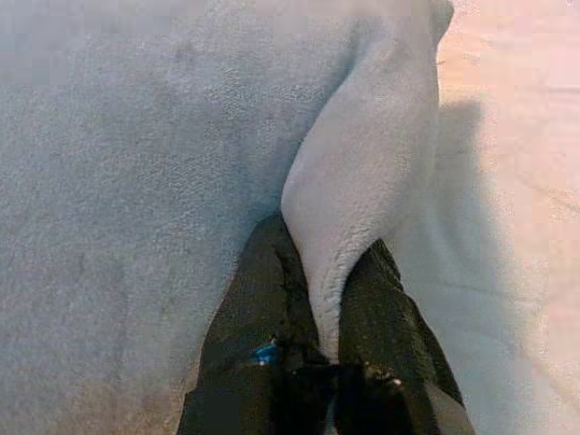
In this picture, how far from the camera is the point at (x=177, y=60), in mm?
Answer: about 102 mm
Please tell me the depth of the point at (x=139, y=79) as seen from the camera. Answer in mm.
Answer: about 100 mm
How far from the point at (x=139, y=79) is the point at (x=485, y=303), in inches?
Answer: about 8.5 in
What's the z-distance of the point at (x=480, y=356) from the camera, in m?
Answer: about 0.224 m
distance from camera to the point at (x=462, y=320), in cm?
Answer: about 24.0 cm
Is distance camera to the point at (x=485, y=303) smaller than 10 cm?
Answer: no
